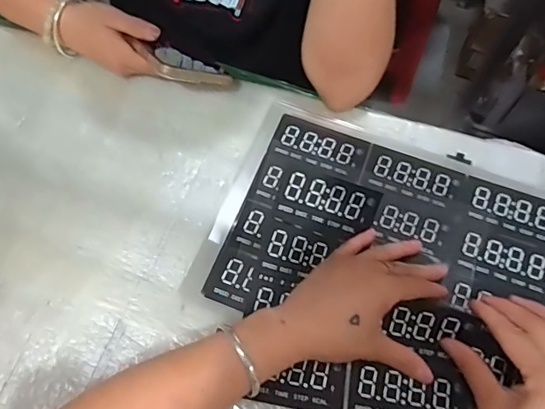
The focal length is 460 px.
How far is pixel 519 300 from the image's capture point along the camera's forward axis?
380mm

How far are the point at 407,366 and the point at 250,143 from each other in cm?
25.2

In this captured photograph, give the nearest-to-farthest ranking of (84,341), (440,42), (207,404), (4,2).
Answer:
(207,404) → (84,341) → (4,2) → (440,42)

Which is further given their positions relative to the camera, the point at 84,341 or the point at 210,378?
the point at 84,341

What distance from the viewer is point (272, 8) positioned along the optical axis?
0.580 metres

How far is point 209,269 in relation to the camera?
39.6 centimetres

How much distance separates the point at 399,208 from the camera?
444mm

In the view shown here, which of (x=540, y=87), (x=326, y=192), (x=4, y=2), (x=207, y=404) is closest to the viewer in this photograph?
(x=207, y=404)

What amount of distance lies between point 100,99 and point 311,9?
0.236 metres

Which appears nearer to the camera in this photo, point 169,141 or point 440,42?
point 169,141

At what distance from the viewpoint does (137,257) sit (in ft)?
1.318

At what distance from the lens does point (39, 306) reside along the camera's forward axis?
370 mm

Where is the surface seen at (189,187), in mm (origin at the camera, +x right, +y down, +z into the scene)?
(-81, -16, 443)

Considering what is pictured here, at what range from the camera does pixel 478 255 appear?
429 millimetres

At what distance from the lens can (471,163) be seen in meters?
0.482

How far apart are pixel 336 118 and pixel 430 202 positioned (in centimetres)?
13.1

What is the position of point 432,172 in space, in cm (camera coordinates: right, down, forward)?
(15.4, -2.9, 46.9)

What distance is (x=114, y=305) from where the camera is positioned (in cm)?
37.8

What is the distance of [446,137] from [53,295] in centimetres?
41.8

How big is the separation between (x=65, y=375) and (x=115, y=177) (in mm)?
192

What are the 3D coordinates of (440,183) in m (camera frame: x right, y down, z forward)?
(0.159, -0.018, 0.464)

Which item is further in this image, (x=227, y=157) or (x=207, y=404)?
(x=227, y=157)

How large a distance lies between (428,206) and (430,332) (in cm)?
12.4
